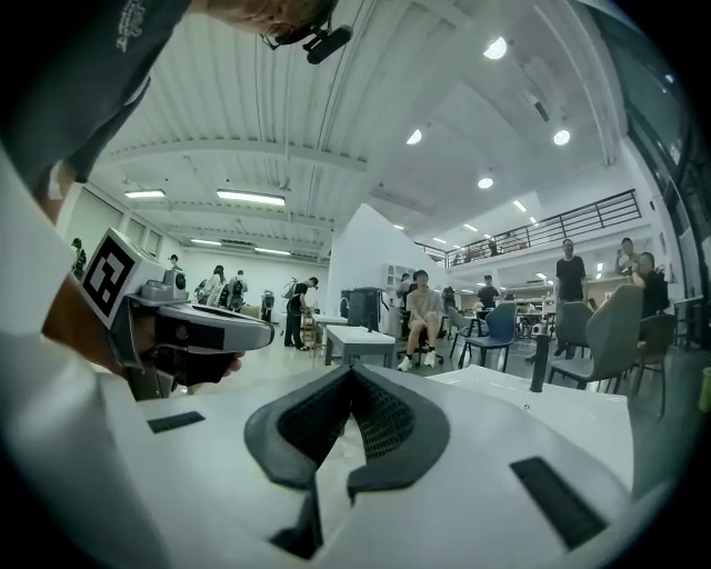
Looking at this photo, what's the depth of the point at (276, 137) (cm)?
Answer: 156.0 cm.
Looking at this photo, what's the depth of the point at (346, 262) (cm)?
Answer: 363.6 cm.
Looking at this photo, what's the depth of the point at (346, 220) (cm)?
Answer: 323.0 cm.
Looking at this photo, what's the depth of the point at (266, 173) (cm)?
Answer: 220.1 cm.
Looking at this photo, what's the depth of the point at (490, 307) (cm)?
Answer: 327.6 cm.
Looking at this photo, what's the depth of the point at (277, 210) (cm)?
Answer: 328.4 cm.
